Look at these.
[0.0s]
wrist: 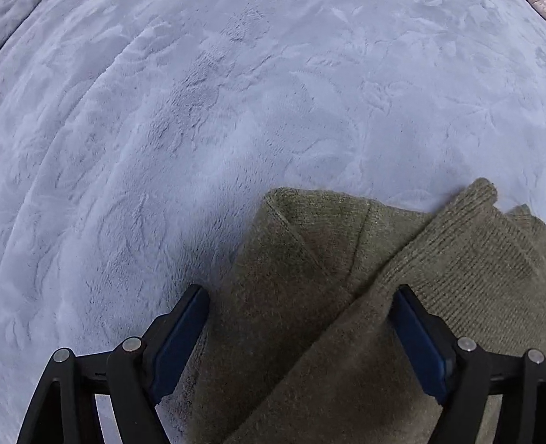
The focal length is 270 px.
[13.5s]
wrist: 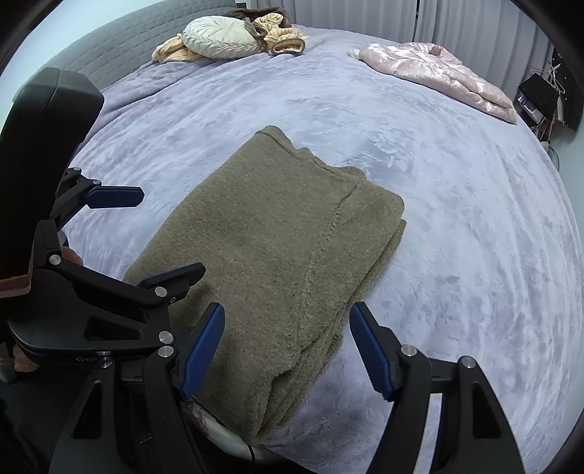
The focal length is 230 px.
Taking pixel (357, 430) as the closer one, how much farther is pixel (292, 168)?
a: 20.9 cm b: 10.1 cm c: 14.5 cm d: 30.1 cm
b
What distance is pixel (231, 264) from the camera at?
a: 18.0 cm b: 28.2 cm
a
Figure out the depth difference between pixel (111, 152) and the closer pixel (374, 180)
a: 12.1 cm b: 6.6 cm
a
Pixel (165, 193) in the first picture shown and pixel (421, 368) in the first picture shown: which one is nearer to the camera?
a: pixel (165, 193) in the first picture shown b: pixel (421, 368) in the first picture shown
b
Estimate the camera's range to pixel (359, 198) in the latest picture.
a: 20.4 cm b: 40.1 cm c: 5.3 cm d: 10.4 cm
a
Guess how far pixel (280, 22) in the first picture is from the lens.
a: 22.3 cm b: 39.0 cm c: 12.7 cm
c
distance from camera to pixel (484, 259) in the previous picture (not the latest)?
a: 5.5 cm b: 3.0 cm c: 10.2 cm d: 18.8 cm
c
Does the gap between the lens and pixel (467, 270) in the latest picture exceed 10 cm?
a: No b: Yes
b
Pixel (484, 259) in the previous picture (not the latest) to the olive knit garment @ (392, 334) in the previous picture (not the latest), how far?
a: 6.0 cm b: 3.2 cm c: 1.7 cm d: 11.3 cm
a
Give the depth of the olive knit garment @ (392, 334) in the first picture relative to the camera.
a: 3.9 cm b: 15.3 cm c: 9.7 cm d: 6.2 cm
c
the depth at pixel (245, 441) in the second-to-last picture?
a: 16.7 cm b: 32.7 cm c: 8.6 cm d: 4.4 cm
c
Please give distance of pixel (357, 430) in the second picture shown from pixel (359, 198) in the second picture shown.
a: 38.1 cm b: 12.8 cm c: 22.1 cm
c
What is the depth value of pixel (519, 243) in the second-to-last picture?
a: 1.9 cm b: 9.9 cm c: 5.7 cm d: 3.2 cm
b
